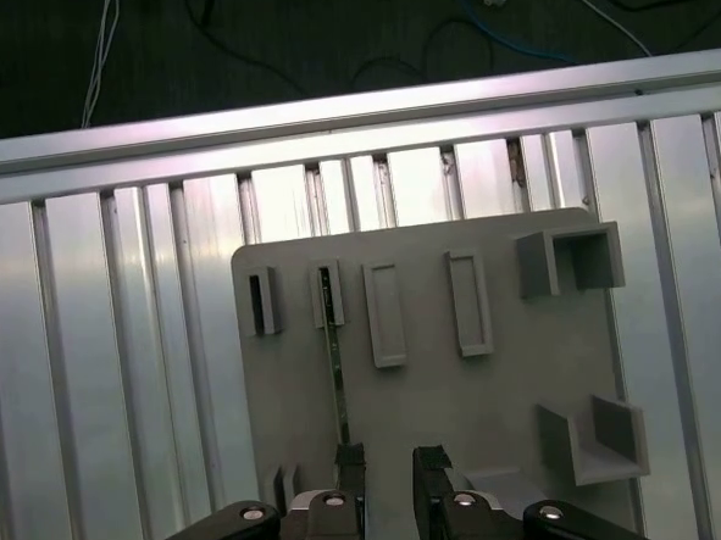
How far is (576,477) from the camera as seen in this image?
9.05 inches

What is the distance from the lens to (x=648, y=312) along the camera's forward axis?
28.1 cm

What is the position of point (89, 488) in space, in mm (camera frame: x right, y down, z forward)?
(-155, 125, 270)

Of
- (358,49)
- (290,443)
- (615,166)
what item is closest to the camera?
(290,443)

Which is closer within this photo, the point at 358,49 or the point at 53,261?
the point at 53,261

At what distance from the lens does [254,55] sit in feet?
3.736

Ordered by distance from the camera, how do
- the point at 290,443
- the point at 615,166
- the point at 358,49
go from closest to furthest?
1. the point at 290,443
2. the point at 615,166
3. the point at 358,49

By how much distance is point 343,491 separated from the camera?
0.384ft

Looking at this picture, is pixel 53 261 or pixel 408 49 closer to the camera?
pixel 53 261

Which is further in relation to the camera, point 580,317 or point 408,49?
point 408,49

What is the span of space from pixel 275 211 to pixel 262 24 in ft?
3.398

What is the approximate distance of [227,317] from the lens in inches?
10.90

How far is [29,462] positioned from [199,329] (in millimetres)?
122

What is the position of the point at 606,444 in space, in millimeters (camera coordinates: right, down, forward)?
(133, 94, 256)

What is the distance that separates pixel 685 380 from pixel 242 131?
0.981 feet

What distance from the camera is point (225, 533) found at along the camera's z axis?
95 mm

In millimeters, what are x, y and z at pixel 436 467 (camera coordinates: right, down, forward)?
(22, 57, 136)

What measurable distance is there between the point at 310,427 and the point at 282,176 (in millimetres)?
144

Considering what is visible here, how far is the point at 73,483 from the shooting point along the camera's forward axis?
270 millimetres

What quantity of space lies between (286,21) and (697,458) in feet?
3.853

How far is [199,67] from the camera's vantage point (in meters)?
1.136

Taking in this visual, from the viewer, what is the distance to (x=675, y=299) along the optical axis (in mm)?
283

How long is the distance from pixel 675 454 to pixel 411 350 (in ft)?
0.552
